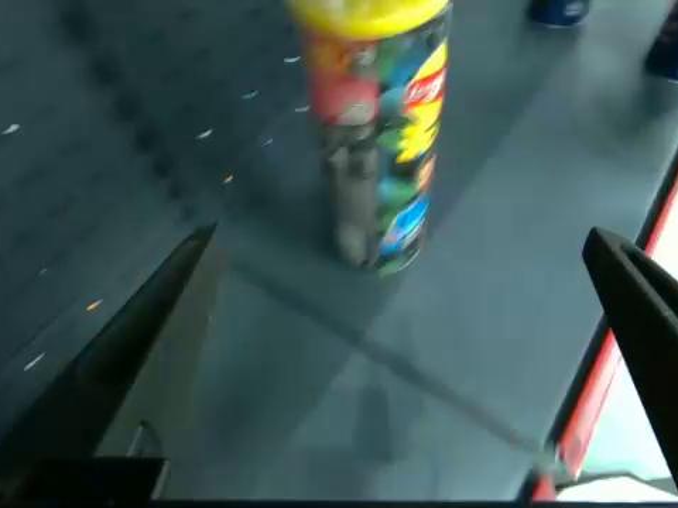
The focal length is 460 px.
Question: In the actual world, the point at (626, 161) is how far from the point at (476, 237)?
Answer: 0.162 m

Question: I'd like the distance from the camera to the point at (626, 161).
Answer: 0.393 m

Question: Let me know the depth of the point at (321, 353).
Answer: 0.321 m

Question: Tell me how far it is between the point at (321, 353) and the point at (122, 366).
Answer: 0.241 m

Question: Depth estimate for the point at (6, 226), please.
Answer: 0.249 m

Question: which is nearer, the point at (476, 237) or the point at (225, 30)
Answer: The point at (225, 30)

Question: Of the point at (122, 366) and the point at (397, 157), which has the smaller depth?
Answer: The point at (122, 366)

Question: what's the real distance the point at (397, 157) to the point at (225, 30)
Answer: 0.149 m

